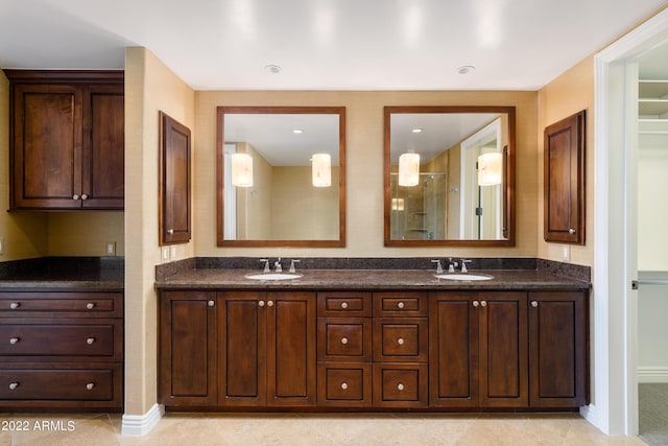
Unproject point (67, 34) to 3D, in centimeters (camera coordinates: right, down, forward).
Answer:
(-161, -114, 218)

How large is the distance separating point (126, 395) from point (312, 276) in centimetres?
142

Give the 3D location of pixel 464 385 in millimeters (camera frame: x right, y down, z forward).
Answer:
(879, 1092, 2414)

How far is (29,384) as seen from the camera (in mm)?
2395

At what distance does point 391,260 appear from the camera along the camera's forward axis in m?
3.01

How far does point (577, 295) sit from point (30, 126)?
406 cm

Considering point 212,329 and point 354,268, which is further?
point 354,268

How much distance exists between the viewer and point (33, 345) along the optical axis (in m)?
2.39

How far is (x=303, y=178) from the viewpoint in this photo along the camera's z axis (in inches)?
117

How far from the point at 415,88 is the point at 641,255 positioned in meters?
2.24

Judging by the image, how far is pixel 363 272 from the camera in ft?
9.63

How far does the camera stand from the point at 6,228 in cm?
267

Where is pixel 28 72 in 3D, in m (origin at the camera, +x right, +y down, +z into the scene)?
(-2.25, -1.11, 2.65)

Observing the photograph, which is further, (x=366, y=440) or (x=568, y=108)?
(x=568, y=108)

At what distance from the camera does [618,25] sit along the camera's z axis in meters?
2.06

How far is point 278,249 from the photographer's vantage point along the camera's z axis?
304cm

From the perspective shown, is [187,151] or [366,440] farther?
[187,151]

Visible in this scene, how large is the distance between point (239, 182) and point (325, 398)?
1.79 metres

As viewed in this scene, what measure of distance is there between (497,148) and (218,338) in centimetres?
263

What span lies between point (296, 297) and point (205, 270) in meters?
0.99

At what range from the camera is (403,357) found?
2.42 m
